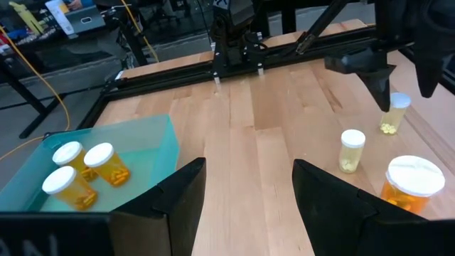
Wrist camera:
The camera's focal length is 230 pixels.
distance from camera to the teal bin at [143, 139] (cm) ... 43.1
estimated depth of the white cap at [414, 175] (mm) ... 226
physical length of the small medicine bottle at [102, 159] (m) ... 0.076
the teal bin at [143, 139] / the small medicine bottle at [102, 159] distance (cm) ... 9.1
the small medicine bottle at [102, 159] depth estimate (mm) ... 352
